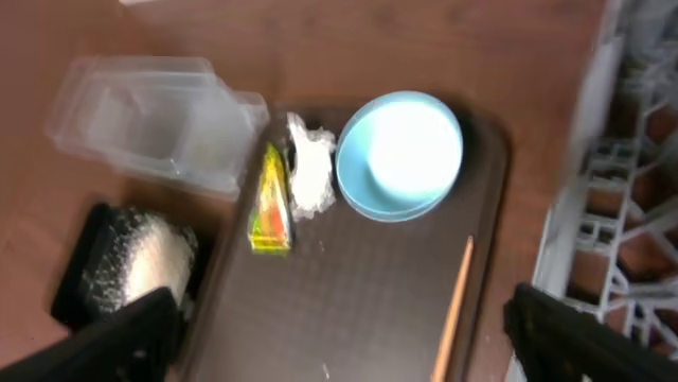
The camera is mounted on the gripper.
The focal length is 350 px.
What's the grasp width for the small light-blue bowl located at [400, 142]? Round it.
Around 12 cm

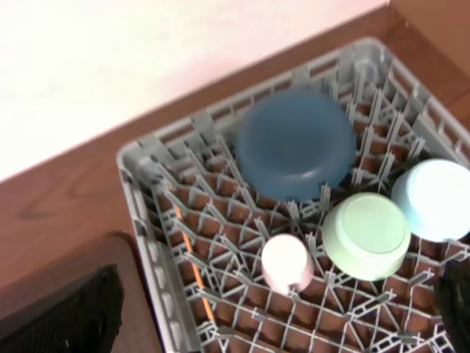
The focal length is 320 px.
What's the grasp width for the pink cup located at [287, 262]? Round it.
Around 6 cm

